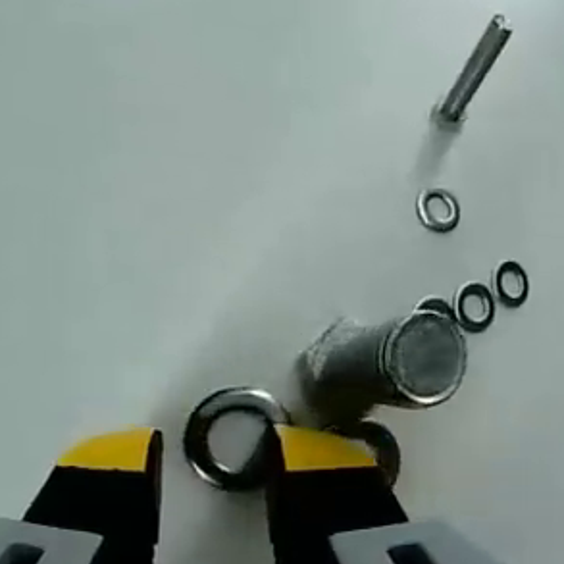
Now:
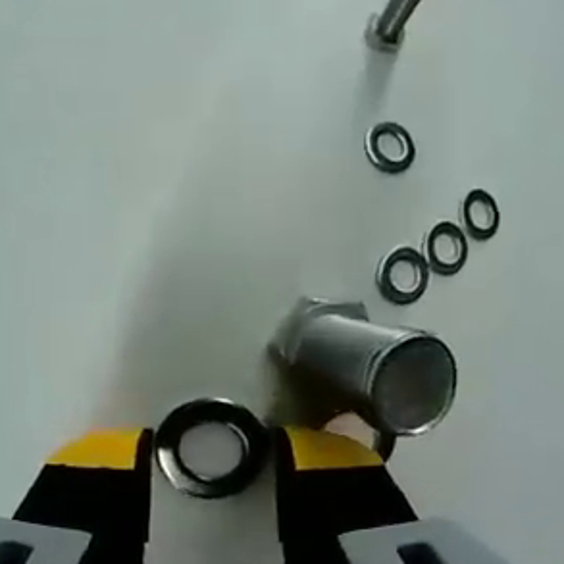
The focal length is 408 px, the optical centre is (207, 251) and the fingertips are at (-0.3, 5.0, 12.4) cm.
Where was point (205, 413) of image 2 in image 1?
[236, 403]
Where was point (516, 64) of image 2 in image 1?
out of view
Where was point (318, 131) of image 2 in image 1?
[377, 186]
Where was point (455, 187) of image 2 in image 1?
[491, 255]
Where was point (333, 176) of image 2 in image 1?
[381, 227]
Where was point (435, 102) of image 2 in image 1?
[486, 180]
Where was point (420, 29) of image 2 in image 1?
[479, 112]
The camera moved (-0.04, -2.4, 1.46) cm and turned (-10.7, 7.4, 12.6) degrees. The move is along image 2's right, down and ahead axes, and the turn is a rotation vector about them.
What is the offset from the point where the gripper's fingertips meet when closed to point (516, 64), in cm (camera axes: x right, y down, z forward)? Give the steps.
Same point in image 1: out of view, so can't triangulate
Depth by eye ≈ 13.6 cm
Right of the camera ≈ 14.6 cm
Down from the camera ≈ -8.8 cm
Offset = (right, down, depth) - fingertips = (14.6, -8.8, 13.6) - (-0.3, 5.0, 12.4) = (14.9, -13.8, 1.2) cm
Would the fingertips close on that exact spot? no
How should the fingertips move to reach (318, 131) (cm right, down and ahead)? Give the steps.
Same point in image 1: (377, 186)
Lens distortion: large, but it mostly cancels out here
Corrected for the turn = (377, 186) rotated by (10.7, -7.4, -12.6) degrees = (299, 79)
Disparity in y = 79 - 131 = -52 px
Pixels from centre = 79 - 251 = -172 px
Depth = (focal length * move down - pixels from centre * move ahead) / disparity = (408 * (-2.4) - (-172) * 1.46) / (-52) = (-979.2 - (-251.12)) / (-52) = -728.08 / (-52) = 14.0 cm
Right of the camera ≈ 4.0 cm
Down from the camera ≈ -4.3 cm
Offset = (right, down, depth) - fingertips = (4.0, -4.3, 14.0) - (-0.3, 5.0, 12.4) = (4.3, -9.3, 1.6) cm
Would the fingertips close on that exact spot? no
